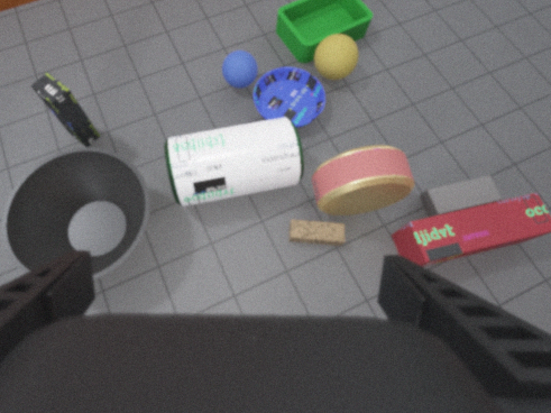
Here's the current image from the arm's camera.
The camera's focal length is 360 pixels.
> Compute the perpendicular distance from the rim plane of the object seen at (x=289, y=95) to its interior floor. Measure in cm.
1.3
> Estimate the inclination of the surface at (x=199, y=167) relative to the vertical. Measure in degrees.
64
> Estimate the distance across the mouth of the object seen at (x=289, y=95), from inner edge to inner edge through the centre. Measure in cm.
7.6
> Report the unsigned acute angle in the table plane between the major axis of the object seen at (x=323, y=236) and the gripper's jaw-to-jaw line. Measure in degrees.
4
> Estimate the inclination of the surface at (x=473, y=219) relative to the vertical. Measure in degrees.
90
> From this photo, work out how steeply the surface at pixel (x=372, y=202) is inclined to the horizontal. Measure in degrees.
90
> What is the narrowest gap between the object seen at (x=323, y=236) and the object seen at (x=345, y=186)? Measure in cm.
0.8
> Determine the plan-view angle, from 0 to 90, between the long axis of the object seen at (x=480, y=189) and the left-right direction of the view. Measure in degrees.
15
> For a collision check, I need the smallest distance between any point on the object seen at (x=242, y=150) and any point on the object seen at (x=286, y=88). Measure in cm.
1.0
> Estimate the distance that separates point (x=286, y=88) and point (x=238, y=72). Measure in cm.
6.2
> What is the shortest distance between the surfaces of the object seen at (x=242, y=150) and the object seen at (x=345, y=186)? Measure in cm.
0.9
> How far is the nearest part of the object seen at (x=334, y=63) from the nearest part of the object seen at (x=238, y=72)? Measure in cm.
6.6
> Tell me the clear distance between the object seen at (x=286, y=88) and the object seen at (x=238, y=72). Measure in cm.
0.5
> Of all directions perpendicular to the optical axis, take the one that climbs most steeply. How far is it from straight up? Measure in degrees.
69
